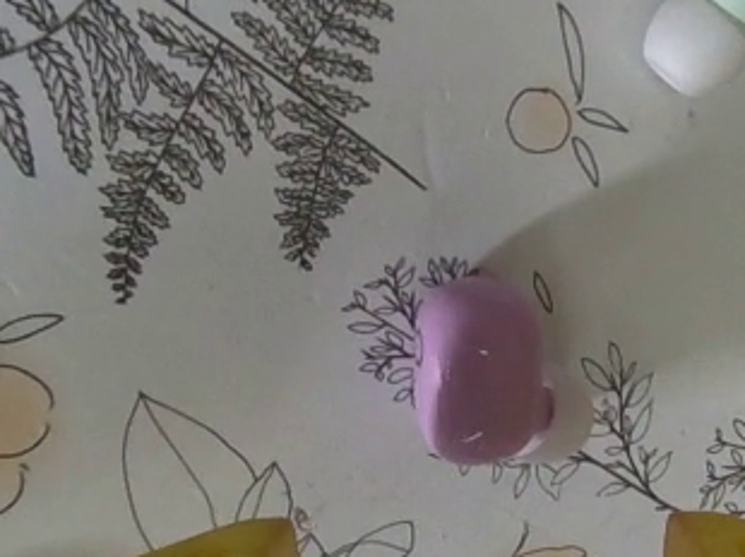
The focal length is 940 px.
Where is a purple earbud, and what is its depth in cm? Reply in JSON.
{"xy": [491, 404], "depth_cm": 10.6}
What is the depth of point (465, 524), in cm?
12.1
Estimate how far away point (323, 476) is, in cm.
11.2
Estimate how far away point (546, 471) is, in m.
0.124
